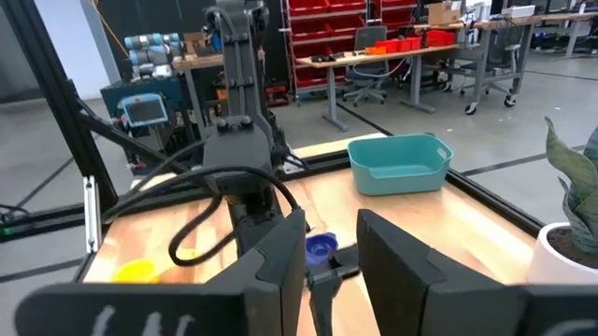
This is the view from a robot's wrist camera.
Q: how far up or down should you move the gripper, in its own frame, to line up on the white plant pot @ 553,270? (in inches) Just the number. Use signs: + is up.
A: -7.2
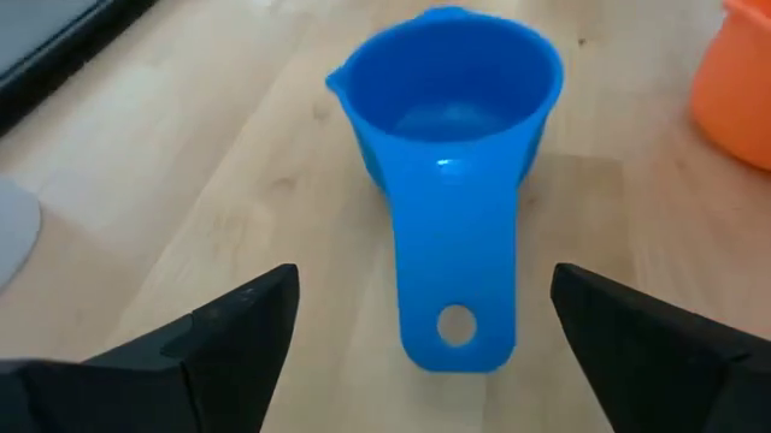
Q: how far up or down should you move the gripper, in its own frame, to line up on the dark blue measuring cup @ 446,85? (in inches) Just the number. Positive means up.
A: 2.1
